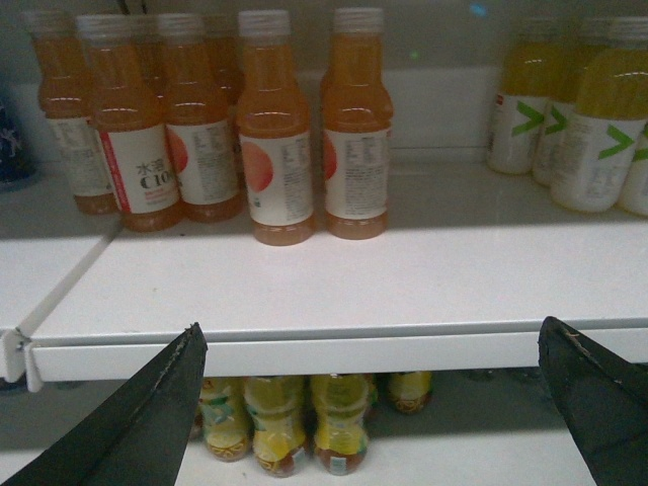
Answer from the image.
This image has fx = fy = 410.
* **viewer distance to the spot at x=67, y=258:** 380 mm.
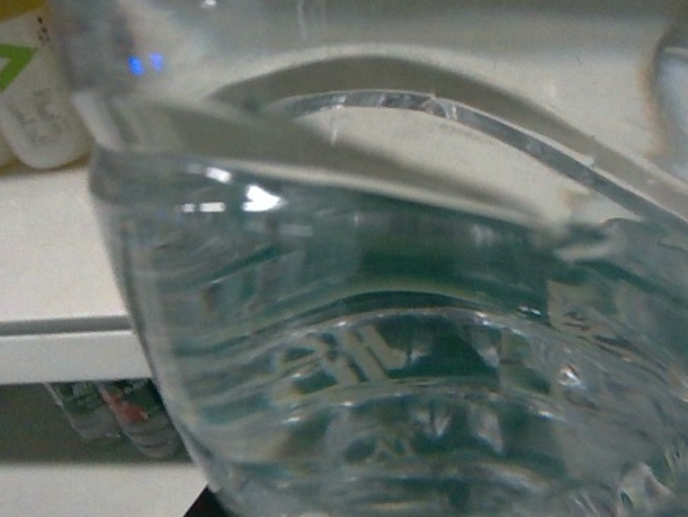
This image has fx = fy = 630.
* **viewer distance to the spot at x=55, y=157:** 427 mm.
